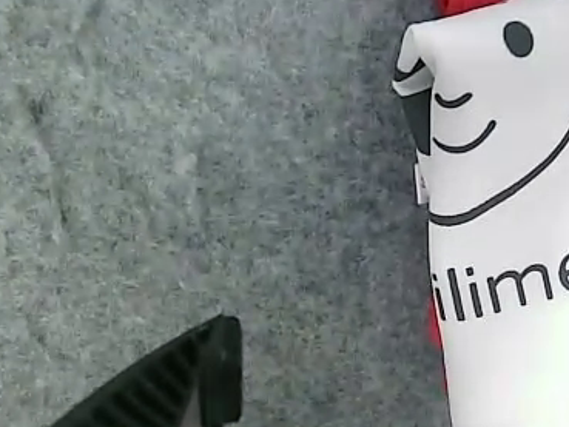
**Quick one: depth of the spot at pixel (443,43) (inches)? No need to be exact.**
roughly 8 inches

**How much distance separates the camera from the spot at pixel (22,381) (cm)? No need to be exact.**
roughly 26 centimeters

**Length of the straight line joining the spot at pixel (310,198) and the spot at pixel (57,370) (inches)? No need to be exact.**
roughly 4 inches

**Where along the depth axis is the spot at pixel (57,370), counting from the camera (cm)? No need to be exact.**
roughly 26 centimeters

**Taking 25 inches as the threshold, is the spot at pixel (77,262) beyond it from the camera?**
nope

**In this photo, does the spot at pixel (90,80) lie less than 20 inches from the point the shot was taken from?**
yep

